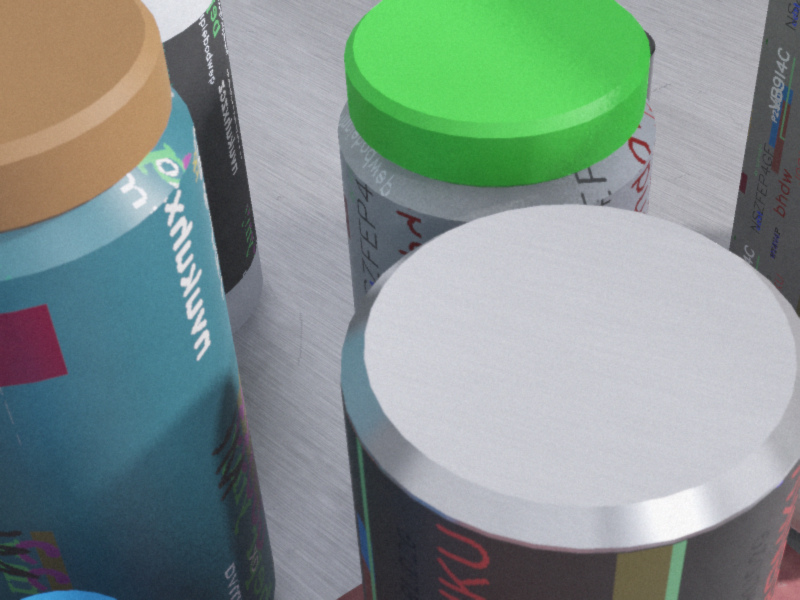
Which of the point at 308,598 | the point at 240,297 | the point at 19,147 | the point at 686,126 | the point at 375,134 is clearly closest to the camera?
the point at 19,147

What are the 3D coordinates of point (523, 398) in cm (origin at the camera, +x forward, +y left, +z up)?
(19.7, -1.8, -1.5)

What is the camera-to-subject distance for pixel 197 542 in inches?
9.94

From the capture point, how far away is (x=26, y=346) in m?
0.204

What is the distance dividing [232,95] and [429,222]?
0.333ft

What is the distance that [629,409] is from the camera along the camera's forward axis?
0.638 feet

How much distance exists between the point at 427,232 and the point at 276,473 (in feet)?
0.325

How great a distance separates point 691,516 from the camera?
0.183 m

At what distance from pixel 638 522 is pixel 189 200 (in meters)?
0.088

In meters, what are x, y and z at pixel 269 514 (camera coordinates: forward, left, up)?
(0.323, 0.032, -0.052)

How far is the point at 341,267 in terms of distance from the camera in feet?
1.275

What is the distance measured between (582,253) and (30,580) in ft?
0.383

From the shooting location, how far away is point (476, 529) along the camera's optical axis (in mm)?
185

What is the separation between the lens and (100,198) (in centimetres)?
20.0

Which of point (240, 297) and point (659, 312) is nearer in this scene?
point (659, 312)

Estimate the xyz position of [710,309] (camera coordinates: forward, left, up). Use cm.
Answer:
(20.9, -4.9, -0.1)

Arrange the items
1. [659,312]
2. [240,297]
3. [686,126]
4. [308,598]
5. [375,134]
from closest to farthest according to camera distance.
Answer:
[659,312], [375,134], [308,598], [240,297], [686,126]

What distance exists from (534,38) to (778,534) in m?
0.111

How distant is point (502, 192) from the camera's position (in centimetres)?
25.4

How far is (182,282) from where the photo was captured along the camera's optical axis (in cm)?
21.8

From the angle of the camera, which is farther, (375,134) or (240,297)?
(240,297)

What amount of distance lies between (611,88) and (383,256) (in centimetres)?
5.8
